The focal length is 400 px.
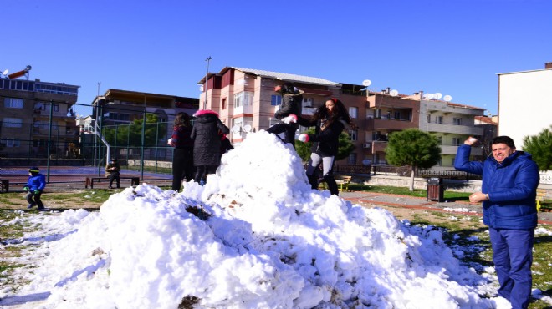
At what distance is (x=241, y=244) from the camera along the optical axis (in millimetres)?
2998

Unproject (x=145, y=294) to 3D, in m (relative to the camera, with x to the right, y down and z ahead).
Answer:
(-0.79, 0.85, 2.41)

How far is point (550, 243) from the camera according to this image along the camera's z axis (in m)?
6.57

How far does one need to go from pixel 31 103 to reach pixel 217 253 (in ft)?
156

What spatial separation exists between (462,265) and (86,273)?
4.13 m

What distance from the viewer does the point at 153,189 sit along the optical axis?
11.1 ft

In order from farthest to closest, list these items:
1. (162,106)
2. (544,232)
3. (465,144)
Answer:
(162,106) → (544,232) → (465,144)

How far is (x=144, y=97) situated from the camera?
58.9 metres

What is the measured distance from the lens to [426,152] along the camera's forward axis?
1967 cm

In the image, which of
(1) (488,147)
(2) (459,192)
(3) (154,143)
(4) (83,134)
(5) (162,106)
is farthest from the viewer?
(5) (162,106)

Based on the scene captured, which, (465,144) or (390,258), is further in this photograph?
(465,144)

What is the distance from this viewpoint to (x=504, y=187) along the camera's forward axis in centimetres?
358

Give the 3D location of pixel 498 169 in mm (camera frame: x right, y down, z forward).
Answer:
(2060, 143, 3682)

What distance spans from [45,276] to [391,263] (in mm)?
3169

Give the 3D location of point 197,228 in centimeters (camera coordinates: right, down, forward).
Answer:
(-52, 50, 267)

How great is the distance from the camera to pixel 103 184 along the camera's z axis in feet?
51.2

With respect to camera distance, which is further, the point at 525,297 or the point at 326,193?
the point at 326,193

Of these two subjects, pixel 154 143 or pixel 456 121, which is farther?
pixel 456 121

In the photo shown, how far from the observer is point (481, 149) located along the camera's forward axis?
45.7m

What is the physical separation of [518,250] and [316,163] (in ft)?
9.35

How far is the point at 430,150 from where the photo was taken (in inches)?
786

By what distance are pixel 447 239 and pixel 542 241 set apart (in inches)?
64.6

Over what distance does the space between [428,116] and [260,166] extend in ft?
146
